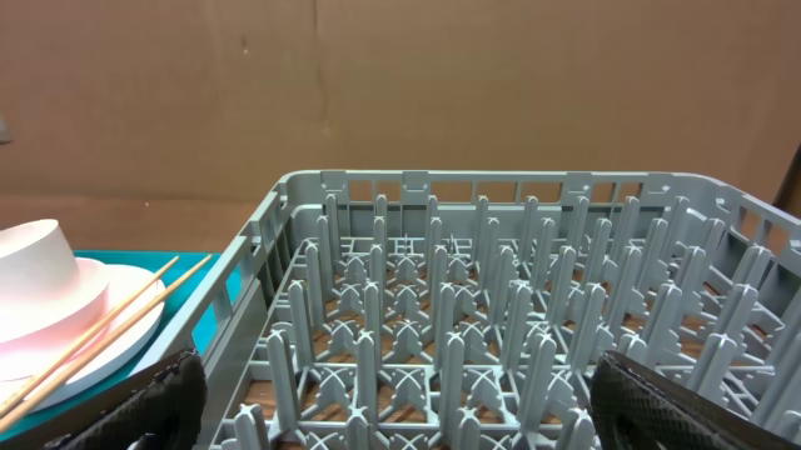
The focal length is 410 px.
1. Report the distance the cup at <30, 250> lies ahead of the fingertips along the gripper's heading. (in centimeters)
18.0
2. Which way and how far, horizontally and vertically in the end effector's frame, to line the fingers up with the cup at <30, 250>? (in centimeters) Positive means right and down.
[-26.4, 6.6]
